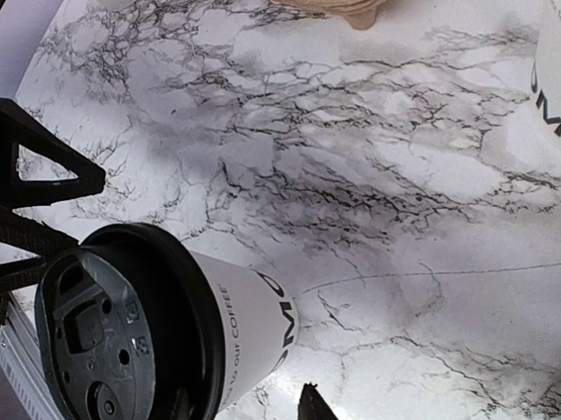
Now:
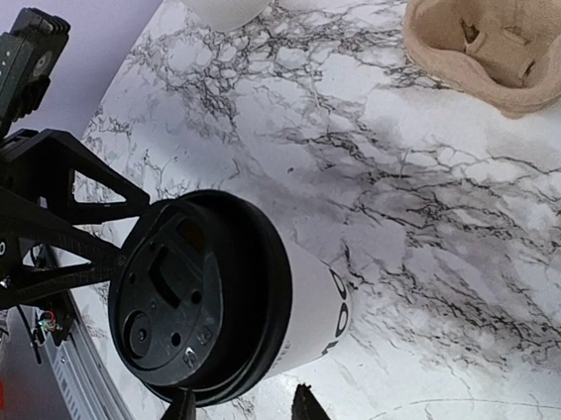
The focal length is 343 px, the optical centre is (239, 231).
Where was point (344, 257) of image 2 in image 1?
[222, 172]
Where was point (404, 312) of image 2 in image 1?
[281, 208]
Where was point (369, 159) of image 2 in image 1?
[237, 88]
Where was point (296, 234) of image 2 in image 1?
[181, 163]
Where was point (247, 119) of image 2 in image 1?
[137, 79]
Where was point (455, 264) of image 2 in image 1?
[320, 157]
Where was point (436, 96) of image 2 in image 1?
[294, 25]
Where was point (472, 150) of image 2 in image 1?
[326, 61]
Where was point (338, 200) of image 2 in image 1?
[213, 126]
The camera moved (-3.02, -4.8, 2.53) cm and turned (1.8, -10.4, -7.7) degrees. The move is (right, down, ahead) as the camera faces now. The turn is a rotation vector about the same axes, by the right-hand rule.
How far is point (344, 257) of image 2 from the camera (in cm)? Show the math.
Match in image 1: (222, 172)
Lens distortion: small
With the camera's turn undone = (222, 172) rotated by (-1.8, 10.4, 7.7) degrees = (292, 185)
Disparity in y = 185 - 257 = -72 px
Pixels from centre = 185 - 231 = -46 px
Depth = (focal length * move down - pixels from centre * move ahead) / disparity = (343 * (-4.8) - (-46) * 2.53) / (-72) = (-1646.4 - (-116.38)) / (-72) = -1530.02 / (-72) = 21.3 cm
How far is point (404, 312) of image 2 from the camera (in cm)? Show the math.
Match in image 1: (281, 208)
Lens distortion: too large to triangulate
Estimated depth ~ 17.6 cm
